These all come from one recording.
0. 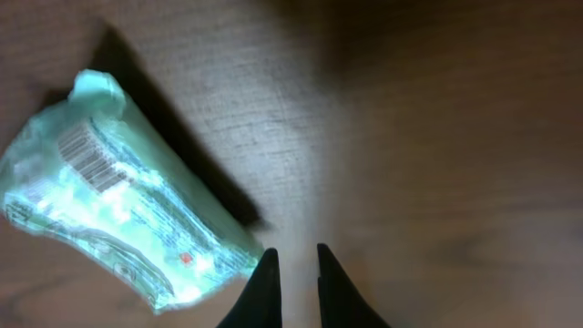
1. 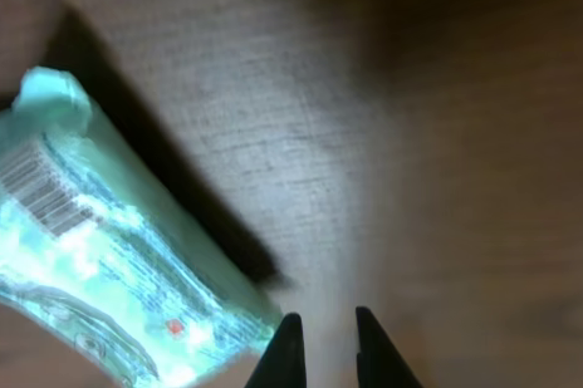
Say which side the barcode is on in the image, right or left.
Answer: Left.
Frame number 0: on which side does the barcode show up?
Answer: Left.
